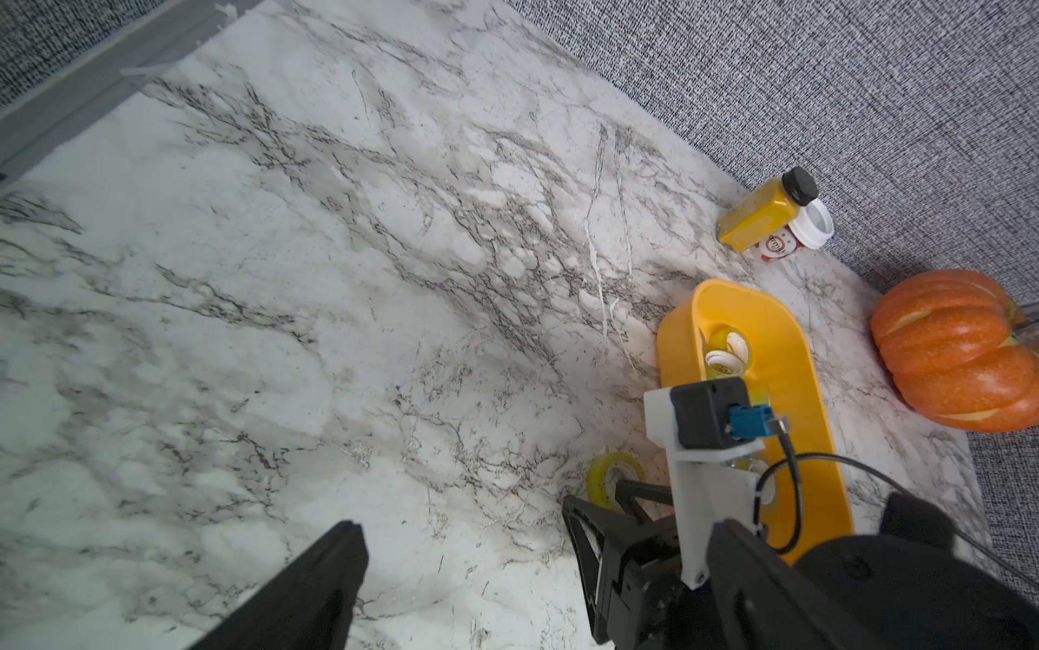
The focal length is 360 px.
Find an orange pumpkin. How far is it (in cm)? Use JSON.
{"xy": [936, 353], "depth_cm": 46.8}
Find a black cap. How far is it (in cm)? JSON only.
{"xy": [799, 183], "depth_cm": 39.6}
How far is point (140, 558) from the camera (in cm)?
18.4
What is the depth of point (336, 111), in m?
0.307
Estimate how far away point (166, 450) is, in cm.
20.0
